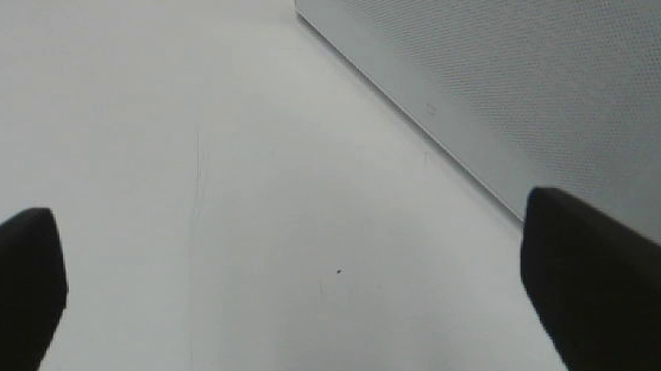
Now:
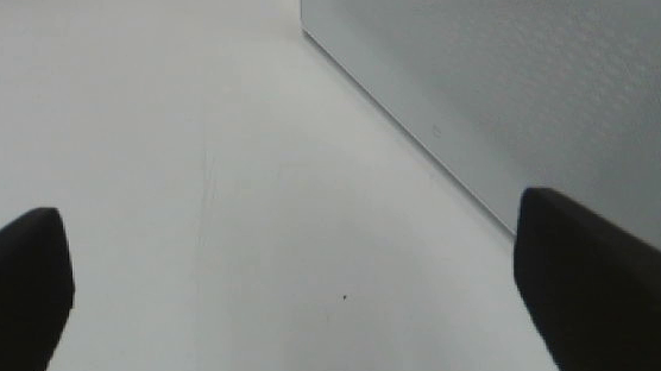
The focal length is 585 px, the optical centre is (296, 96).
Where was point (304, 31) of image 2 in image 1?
[298, 13]
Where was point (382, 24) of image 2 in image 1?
[376, 2]
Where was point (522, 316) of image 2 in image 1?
[521, 296]
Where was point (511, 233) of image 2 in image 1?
[512, 214]
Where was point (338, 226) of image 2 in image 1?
[333, 208]
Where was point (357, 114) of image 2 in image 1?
[352, 97]
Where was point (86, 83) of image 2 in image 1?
[77, 68]
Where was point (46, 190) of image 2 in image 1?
[36, 175]
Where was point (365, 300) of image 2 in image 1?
[361, 281]
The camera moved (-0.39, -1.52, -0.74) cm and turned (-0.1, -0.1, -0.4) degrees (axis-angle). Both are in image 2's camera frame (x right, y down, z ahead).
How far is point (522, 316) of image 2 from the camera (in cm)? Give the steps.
Same point in image 1: (521, 296)
Lens distortion: small
With the camera's turn undone = (521, 296) rotated by (0.1, 0.1, 0.4) degrees = (521, 297)
Shift in y = 297 - 316 = -19 px
Pixels from centre = 297 - 96 = 201 px
Depth = (focal length * move down - pixels from centre * move ahead) / shift = (585 * (-1.52) - 201 * (-0.74)) / (-19) = (-889.2 - (-148.74)) / (-19) = -740.46 / (-19) = 39.0 cm
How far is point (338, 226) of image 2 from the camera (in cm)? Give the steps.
Same point in image 1: (333, 208)
Lens distortion: small
With the camera's turn undone = (333, 208) rotated by (0.1, 0.1, 0.4) degrees = (333, 207)
Shift in y = 207 - 226 = -19 px
Pixels from centre = 207 - 96 = 111 px
Depth = (focal length * move down - pixels from centre * move ahead) / shift = (585 * (-1.52) - 111 * (-0.74)) / (-19) = (-889.2 - (-82.14)) / (-19) = -807.06 / (-19) = 42.5 cm
